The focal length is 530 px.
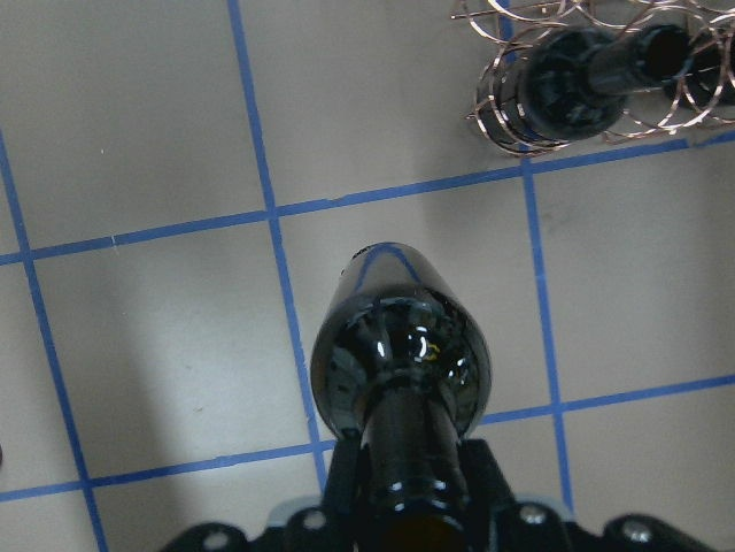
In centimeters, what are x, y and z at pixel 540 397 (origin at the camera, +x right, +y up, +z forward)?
(16.6, -12.5, 53.3)

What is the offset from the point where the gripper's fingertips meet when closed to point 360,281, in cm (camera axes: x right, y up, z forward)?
(-1.7, 5.6, 8.1)

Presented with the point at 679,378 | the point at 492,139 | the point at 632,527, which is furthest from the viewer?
the point at 679,378

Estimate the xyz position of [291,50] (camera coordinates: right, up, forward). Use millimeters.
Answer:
(-76, 203, 484)

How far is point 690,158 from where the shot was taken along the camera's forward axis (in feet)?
1.644

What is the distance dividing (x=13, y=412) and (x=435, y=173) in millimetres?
484

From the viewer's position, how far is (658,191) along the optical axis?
1.657 feet

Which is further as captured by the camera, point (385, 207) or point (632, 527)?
point (385, 207)

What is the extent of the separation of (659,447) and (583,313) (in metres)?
0.165

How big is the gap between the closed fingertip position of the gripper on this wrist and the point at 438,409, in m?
0.020

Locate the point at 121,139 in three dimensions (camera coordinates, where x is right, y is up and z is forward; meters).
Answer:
(-0.236, 0.124, 0.494)

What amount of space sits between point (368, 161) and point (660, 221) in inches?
11.29

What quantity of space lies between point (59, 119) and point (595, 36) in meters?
0.460

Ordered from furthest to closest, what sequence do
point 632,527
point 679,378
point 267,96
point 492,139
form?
point 679,378, point 267,96, point 492,139, point 632,527

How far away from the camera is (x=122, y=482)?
54.3 centimetres

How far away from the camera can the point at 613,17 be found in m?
0.483

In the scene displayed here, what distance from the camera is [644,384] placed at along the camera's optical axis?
1.744 feet

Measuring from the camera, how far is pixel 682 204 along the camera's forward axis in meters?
0.507

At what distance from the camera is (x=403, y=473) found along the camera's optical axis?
12.7 centimetres

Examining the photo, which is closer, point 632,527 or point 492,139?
point 632,527

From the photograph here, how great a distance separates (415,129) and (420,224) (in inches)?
3.50

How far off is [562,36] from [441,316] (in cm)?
23.4

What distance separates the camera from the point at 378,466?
0.442ft

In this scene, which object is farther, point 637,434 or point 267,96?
point 637,434

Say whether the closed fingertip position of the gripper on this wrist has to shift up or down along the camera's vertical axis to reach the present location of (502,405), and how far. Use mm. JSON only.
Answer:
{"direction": "down", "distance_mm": 73}

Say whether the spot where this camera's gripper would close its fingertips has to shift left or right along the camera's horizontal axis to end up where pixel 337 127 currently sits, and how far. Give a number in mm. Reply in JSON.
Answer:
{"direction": "left", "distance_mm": 46}

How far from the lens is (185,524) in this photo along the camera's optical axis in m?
0.550
